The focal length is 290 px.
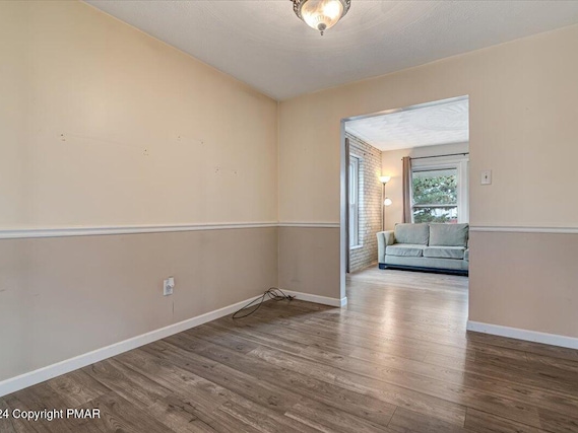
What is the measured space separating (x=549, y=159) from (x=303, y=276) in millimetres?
2522

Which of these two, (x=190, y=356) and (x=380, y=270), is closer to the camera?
(x=190, y=356)

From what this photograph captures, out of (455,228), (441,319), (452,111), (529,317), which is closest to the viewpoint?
(529,317)

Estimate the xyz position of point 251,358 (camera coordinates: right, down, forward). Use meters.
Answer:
(-0.26, 1.00, 2.05)

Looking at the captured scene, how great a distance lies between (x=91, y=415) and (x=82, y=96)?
192 centimetres

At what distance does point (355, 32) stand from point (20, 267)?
274 cm

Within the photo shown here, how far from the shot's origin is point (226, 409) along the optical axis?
152 centimetres

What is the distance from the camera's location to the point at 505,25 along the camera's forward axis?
213cm

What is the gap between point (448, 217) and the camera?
236 inches

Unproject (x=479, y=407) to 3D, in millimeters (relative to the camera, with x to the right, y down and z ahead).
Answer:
(997, 996, 1489)

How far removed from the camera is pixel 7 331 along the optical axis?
5.51ft

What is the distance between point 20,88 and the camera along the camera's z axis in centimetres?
173

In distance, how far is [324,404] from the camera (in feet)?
5.05

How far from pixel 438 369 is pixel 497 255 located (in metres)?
1.17

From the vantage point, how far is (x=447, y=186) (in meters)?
5.98

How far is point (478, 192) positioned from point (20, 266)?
3.35 meters

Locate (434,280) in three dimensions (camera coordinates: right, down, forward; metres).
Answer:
(2.26, 1.00, 4.46)

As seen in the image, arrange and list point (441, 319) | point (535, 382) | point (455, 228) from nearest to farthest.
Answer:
point (535, 382) < point (441, 319) < point (455, 228)

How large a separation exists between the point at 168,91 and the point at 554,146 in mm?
3121

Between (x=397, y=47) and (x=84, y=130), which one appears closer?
(x=84, y=130)

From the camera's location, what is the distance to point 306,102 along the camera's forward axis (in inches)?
136

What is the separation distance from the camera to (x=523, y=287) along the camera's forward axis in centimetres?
230

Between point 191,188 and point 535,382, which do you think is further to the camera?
point 191,188
